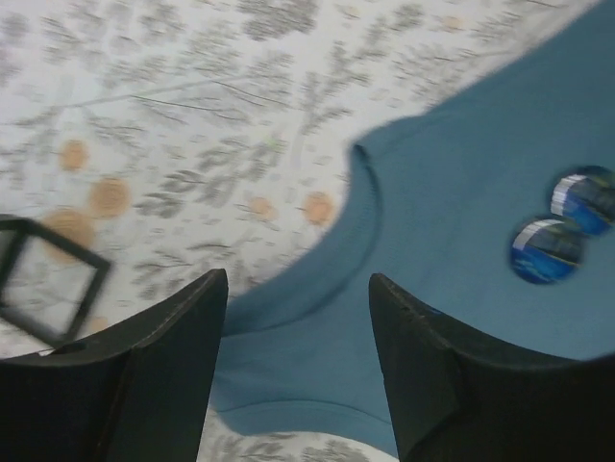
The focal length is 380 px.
fingertips to the cloth at pixel (x=445, y=182) along approach axis: 9.7 cm.
the cloth at pixel (x=445, y=182) left or right of hand: Right.
lateral gap to the small blue disc at pixel (x=548, y=245): 15.2 cm to the right.
camera depth of the small blue disc at pixel (x=548, y=245): 22.6 cm.
